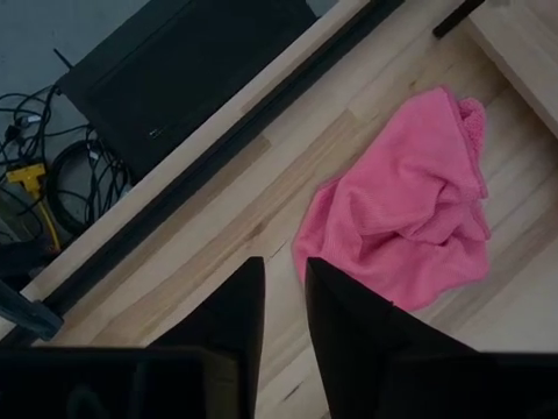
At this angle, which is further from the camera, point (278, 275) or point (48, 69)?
point (48, 69)

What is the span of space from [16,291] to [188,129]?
1.405 feet

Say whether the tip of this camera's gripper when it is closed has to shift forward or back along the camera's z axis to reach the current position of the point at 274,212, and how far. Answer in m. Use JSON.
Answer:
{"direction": "forward", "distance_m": 0.247}

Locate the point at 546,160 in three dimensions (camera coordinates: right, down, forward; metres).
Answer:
(0.266, -0.049, 0.389)

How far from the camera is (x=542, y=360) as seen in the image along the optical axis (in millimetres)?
37

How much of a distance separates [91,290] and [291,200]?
8.00 inches

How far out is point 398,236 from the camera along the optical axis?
0.35 meters

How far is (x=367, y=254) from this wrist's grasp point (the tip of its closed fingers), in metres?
0.25

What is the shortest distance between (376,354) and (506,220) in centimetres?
38.3

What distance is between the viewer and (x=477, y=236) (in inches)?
14.13

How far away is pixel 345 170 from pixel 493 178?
0.488 feet

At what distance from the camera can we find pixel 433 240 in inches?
13.59

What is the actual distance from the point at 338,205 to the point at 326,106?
4.03 inches

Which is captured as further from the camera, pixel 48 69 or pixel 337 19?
pixel 48 69

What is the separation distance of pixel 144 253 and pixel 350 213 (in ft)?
0.62

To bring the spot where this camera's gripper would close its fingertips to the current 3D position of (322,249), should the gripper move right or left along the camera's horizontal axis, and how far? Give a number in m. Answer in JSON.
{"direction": "right", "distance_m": 0.034}

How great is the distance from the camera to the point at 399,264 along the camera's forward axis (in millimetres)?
352

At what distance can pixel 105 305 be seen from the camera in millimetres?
336

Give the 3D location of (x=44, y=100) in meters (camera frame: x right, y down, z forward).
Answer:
(-0.690, -0.320, 1.061)

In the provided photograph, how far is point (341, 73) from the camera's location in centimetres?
36.5

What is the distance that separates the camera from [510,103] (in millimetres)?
385

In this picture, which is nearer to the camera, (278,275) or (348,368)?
(348,368)

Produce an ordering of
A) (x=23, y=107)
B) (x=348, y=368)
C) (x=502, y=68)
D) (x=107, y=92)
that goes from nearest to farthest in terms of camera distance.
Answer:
(x=348, y=368)
(x=502, y=68)
(x=107, y=92)
(x=23, y=107)

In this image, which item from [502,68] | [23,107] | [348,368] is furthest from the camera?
[23,107]

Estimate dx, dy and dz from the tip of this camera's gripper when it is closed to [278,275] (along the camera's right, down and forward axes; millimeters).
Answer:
(-4, 42, 248)

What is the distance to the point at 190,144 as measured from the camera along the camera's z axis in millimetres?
337

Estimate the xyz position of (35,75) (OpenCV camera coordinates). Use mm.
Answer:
(-719, -397, 1061)
